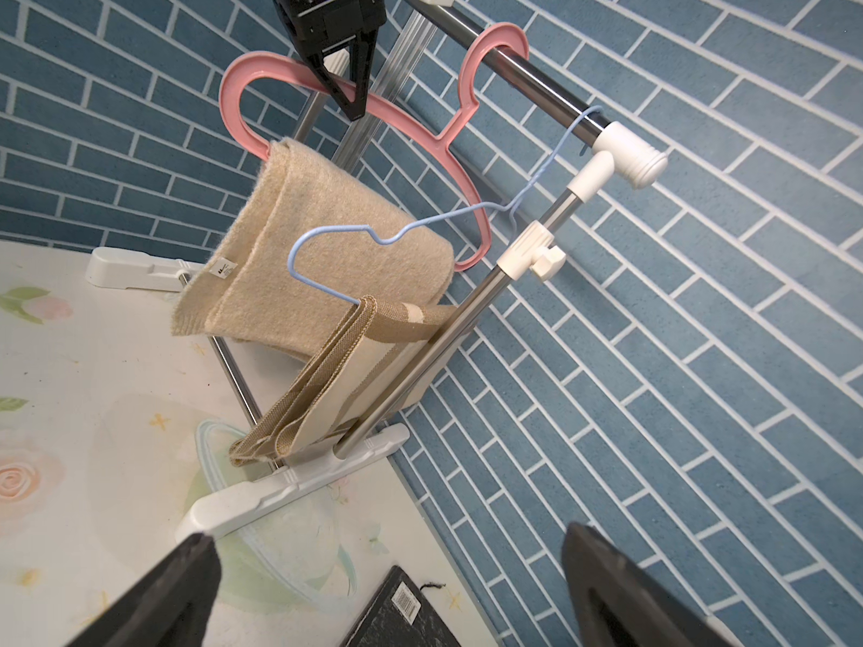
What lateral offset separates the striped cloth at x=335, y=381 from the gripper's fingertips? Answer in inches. left 1.7
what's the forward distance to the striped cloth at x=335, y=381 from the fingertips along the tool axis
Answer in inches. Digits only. 8.5
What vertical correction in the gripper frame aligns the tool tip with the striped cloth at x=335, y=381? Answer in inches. down 3.8
